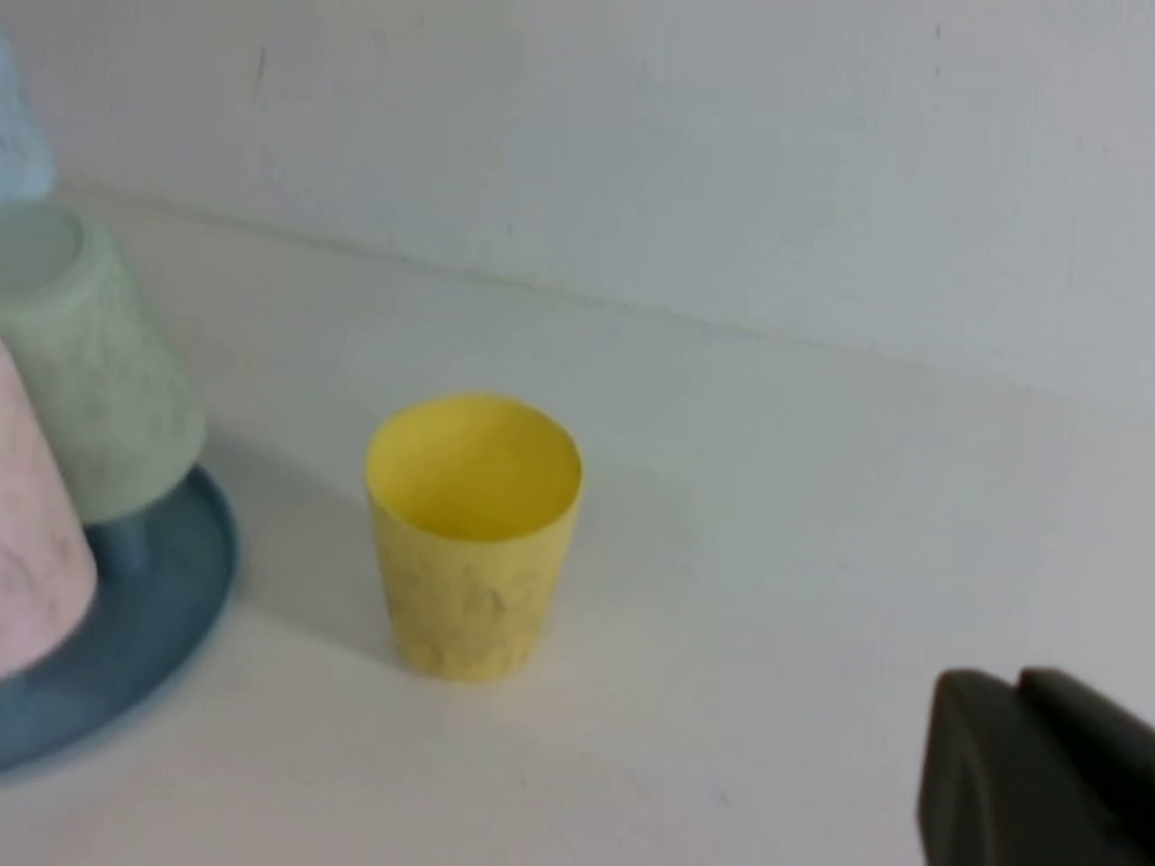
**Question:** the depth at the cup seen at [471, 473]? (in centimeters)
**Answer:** 41 centimeters

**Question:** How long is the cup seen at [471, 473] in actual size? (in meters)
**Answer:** 0.11 meters

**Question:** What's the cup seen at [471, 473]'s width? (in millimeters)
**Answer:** 64 millimeters

